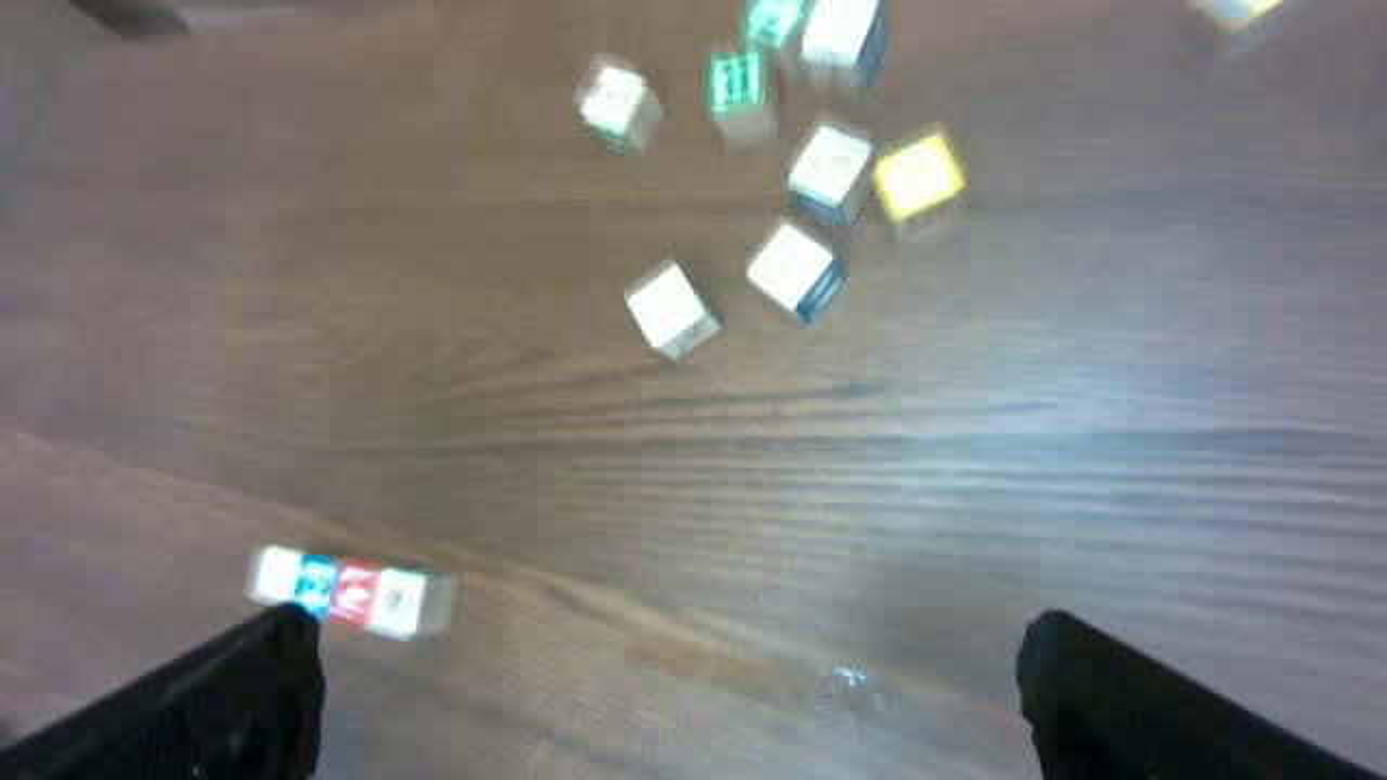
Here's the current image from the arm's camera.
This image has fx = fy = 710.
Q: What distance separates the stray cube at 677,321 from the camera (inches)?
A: I'd estimate 13.5 inches.
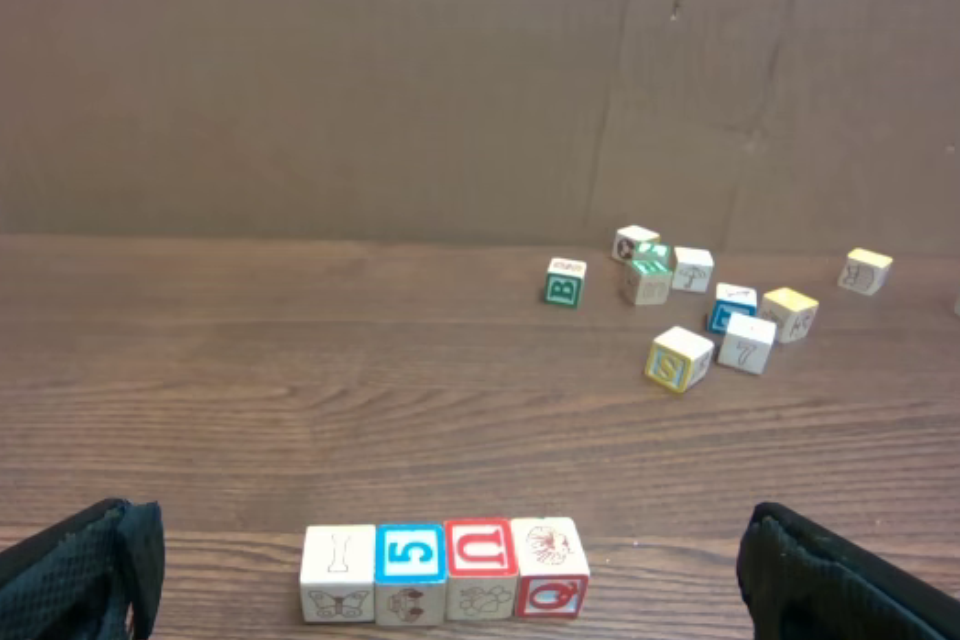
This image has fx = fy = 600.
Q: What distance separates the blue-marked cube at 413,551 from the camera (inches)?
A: I'd estimate 10.0 inches.
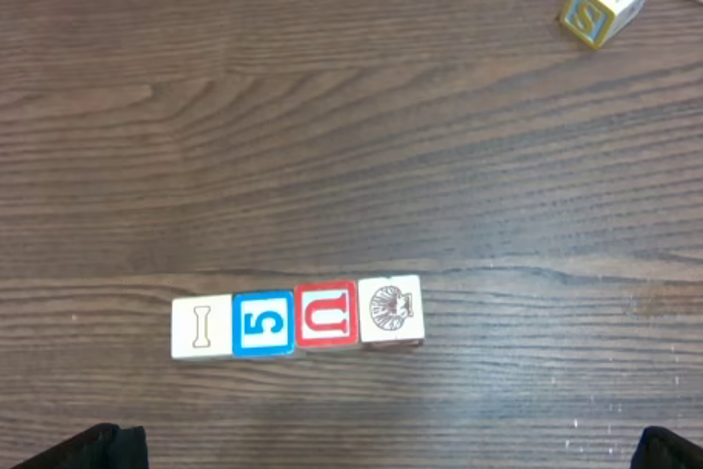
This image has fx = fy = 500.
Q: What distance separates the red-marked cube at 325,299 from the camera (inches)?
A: I'd estimate 9.3 inches.
